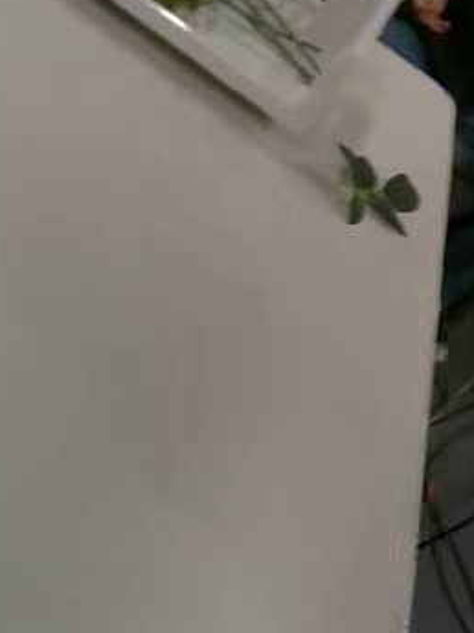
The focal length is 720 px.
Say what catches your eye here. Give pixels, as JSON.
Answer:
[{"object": "white plastic bin", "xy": [274, 87]}]

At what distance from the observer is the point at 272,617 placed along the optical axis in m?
0.423

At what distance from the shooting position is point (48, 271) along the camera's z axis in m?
0.485

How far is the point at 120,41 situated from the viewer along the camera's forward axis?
0.699 metres

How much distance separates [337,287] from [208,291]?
13.9cm

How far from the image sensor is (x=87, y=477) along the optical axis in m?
0.414

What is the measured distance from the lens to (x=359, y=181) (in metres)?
0.758

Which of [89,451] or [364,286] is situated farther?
[364,286]

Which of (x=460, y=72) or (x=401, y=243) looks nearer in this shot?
(x=401, y=243)

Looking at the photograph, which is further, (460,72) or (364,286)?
(460,72)

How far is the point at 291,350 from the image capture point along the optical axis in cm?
56.0

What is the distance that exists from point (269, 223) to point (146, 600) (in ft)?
1.131

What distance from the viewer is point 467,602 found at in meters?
1.563

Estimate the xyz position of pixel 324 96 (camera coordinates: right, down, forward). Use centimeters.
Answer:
(9.4, -23.8, 75.3)

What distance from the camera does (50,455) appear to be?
411 millimetres

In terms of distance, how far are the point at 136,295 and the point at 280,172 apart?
0.255m

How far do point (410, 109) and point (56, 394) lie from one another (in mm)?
730

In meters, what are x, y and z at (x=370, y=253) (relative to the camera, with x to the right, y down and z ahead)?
(0.130, -0.063, 0.698)
